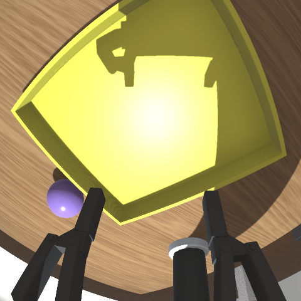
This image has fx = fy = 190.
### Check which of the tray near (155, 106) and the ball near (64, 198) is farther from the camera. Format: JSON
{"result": "ball"}

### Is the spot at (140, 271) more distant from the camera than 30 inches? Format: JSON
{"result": false}

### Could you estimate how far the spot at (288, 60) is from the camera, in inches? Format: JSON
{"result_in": 6.4}

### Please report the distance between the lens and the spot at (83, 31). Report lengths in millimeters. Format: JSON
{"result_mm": 143}

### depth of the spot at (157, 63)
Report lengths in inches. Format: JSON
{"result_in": 7.3}

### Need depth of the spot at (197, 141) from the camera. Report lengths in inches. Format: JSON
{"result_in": 9.1}

